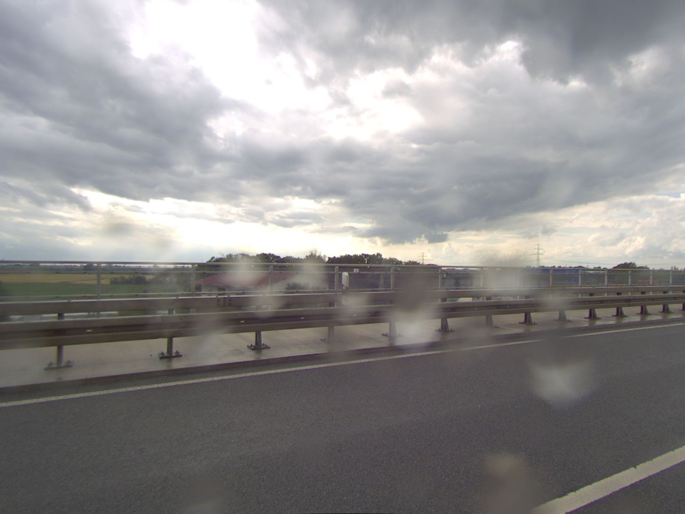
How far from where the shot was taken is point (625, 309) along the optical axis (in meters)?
12.4

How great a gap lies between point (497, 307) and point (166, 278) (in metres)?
7.24

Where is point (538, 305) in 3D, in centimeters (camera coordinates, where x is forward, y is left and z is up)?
(980, -461, -109)

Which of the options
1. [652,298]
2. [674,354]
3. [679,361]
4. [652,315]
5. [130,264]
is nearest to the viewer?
[679,361]

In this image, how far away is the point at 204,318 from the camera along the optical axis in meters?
6.19

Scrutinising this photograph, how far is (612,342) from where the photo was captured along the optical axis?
7777mm

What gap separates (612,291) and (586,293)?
1374mm

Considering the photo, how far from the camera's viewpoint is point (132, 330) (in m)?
5.70

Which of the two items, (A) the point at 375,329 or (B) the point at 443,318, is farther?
(B) the point at 443,318

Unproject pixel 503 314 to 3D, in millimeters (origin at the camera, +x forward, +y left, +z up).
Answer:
(10881, -4207, -1426)

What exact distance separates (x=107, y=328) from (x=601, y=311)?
40.2ft

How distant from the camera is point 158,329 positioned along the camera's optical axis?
19.3 feet

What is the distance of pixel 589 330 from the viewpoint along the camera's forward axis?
897 cm

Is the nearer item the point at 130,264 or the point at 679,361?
the point at 679,361

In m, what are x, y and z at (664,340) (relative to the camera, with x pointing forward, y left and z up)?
(7.93, -6.17, -1.54)

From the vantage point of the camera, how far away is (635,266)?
18670 mm

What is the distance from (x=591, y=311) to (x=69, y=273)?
12.5m

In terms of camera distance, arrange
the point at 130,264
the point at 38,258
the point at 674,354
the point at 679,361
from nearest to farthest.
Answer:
the point at 679,361, the point at 674,354, the point at 38,258, the point at 130,264

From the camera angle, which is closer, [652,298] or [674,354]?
[674,354]

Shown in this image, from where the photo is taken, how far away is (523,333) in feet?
28.2

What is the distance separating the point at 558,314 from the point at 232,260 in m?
8.29

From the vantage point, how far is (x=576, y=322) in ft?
31.8

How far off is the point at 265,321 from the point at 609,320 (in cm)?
883
